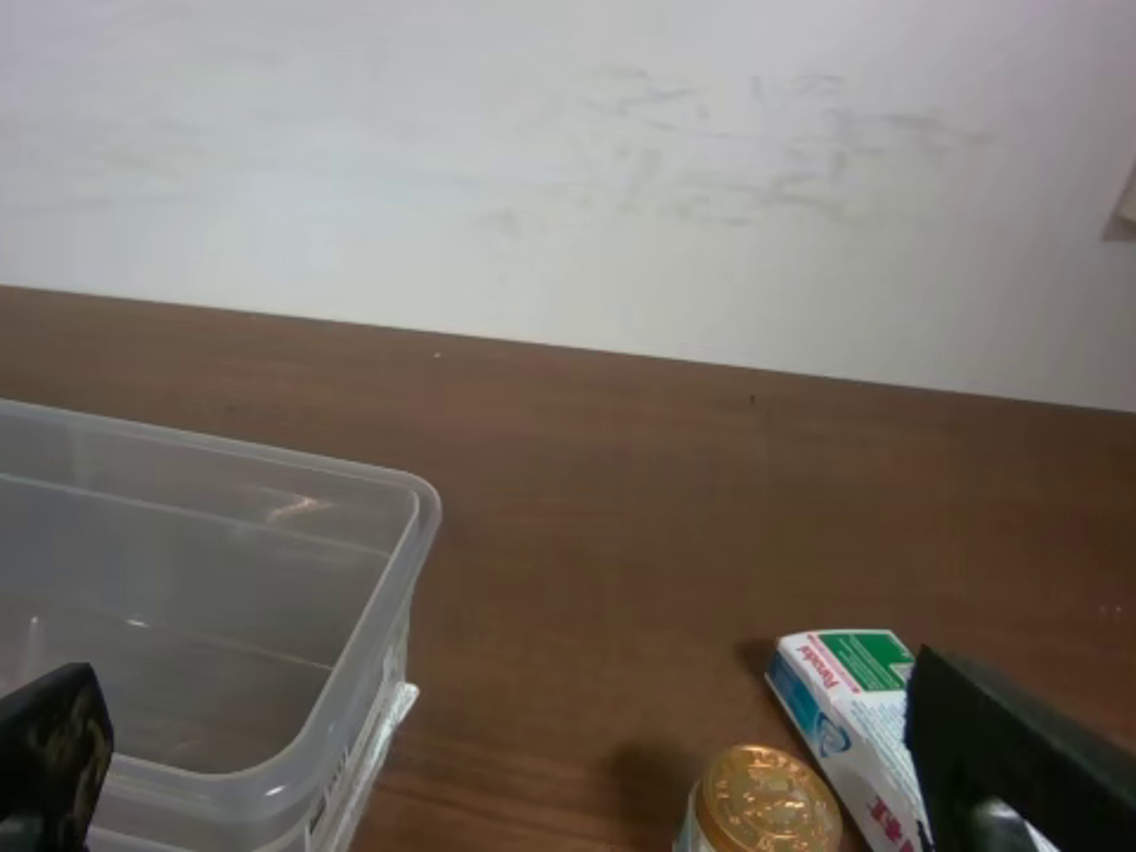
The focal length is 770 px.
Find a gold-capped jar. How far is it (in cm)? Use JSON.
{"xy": [763, 808], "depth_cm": 22.0}
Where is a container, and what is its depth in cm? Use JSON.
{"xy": [48, 536], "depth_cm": 32.0}
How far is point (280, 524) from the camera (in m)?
0.286
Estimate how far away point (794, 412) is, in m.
0.559
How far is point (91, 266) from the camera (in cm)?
66.4
